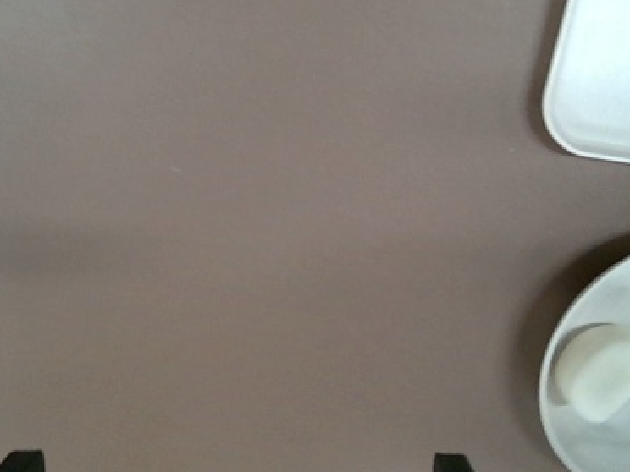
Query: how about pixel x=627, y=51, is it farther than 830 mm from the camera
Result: no
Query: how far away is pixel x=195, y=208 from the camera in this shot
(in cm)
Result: 42.6
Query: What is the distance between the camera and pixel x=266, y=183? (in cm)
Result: 42.3
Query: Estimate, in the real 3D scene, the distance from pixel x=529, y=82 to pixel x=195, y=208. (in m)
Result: 0.224
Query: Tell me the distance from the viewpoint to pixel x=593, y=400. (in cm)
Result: 43.5
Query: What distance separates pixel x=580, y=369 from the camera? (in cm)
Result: 43.6
